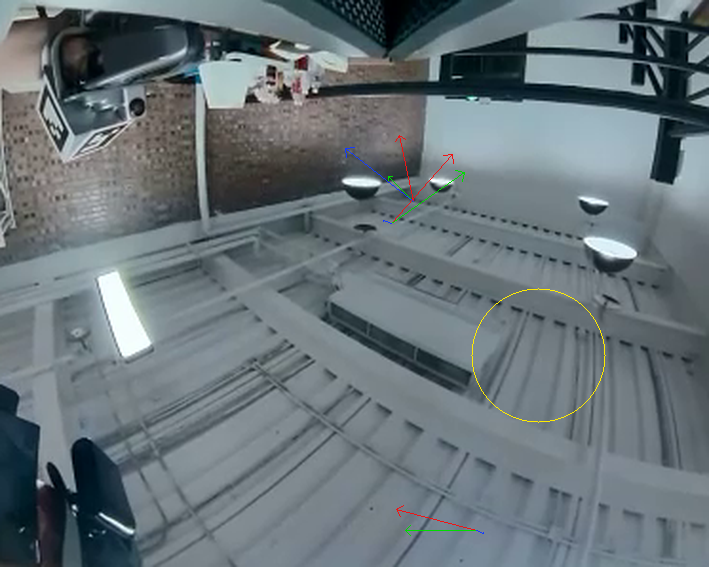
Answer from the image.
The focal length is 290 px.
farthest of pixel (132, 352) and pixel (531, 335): pixel (531, 335)
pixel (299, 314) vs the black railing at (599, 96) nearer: black railing at (599, 96)
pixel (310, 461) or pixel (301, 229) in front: pixel (310, 461)
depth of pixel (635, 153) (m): 3.2
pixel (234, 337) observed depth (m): 2.6
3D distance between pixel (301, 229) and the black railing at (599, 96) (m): 4.4
